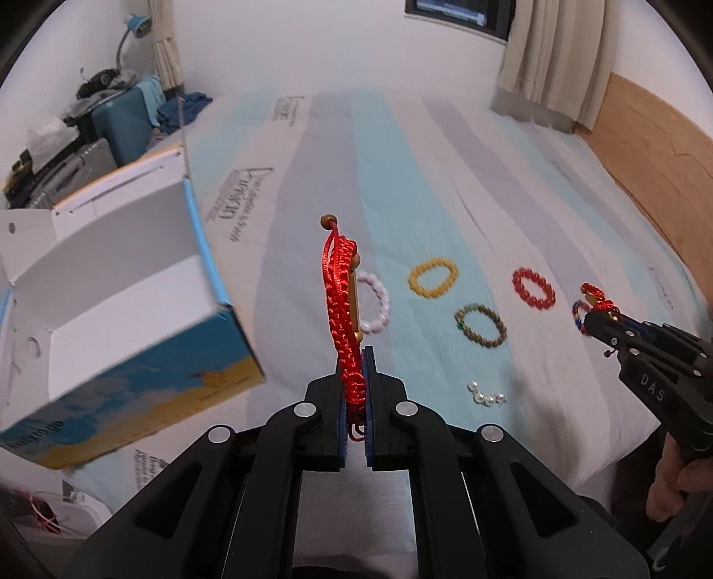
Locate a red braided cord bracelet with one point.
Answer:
(340, 303)

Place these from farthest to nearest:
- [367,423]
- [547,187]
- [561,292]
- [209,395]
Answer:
1. [547,187]
2. [561,292]
3. [209,395]
4. [367,423]

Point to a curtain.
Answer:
[553, 58]

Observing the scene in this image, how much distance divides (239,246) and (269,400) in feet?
0.729

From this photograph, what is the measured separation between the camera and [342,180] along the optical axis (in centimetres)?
49.7

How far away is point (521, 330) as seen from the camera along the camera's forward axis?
29.9 centimetres

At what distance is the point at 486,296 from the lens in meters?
0.328

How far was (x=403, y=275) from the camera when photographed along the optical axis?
1.119ft

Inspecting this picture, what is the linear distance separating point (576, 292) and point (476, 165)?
1.421ft

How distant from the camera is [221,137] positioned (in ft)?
2.182

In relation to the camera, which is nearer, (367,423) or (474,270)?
(367,423)

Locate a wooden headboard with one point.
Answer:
[655,147]

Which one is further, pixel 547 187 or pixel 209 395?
pixel 547 187

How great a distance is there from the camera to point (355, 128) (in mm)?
709

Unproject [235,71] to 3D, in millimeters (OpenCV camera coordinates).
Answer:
(-505, -937, 788)

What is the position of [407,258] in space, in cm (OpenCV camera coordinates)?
(7.1, -4.6, 36.1)

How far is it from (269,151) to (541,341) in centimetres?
67.7

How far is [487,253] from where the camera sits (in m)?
0.382

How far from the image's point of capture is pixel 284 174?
508 millimetres

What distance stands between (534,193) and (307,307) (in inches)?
24.99
